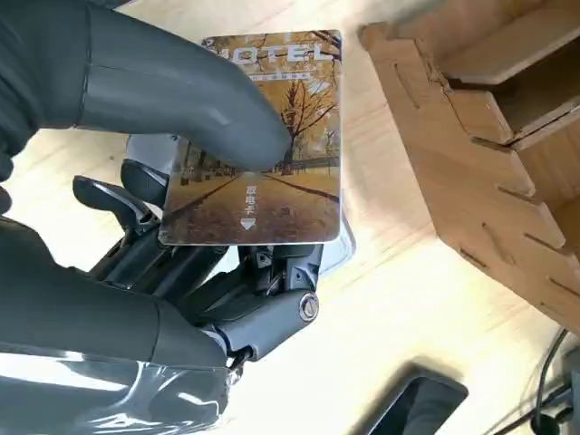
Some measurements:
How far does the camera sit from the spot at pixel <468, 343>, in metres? Measured from the camera, the spot at pixel <468, 343> is 0.353 metres away.
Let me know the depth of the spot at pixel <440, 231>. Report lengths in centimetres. Along the camera's viewing axis, the spot at pixel <440, 231> is 28.1 centimetres out.
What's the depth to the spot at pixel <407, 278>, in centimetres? Looking through the camera, the spot at pixel <407, 278> is about 29.8 centimetres away.
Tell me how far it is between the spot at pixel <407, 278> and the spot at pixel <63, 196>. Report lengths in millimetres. In the real scene, the spot at pixel <407, 278> and the spot at pixel <63, 196> are separated by 236 millimetres, point to point.
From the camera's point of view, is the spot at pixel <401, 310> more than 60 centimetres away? no
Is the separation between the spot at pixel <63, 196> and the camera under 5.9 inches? no
